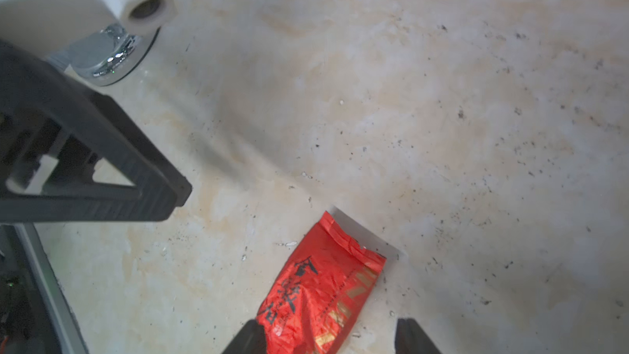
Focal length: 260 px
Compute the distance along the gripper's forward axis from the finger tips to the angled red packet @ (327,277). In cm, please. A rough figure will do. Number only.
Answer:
5
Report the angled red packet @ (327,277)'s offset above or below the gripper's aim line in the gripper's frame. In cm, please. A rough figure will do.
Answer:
down by 4
